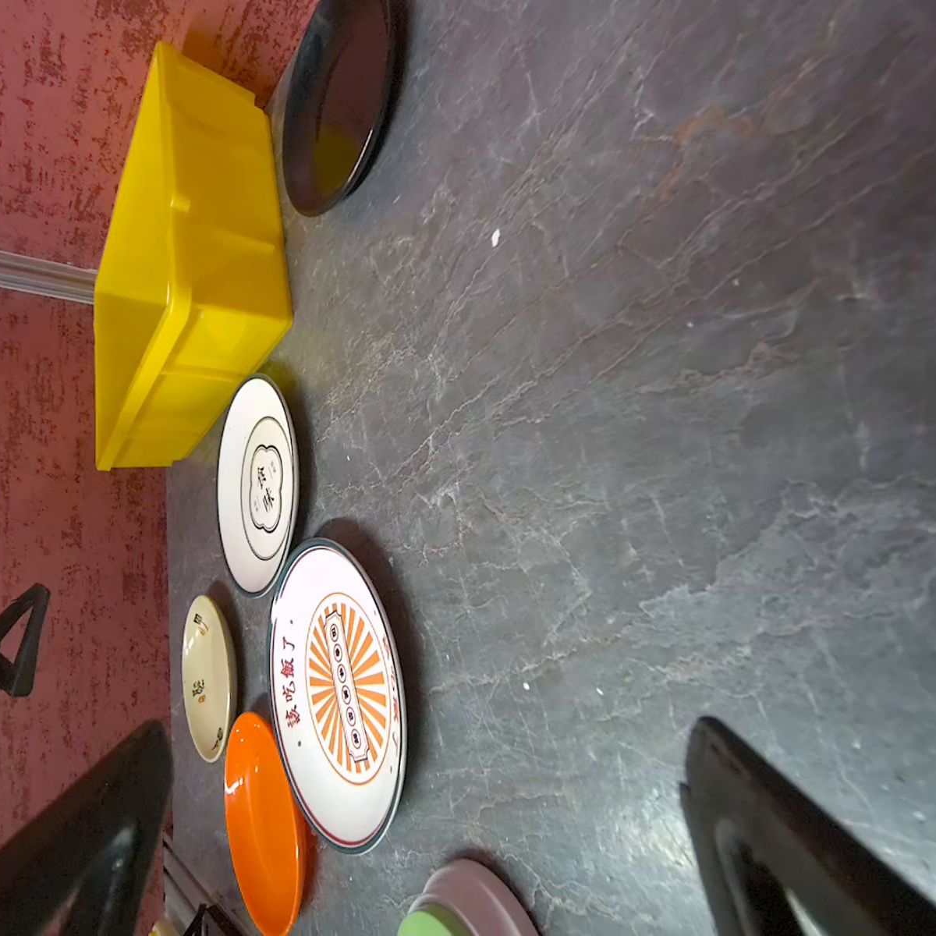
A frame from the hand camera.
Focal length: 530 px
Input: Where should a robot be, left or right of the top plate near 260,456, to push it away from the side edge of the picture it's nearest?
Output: Left
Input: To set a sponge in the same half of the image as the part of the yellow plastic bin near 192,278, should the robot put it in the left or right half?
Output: Left
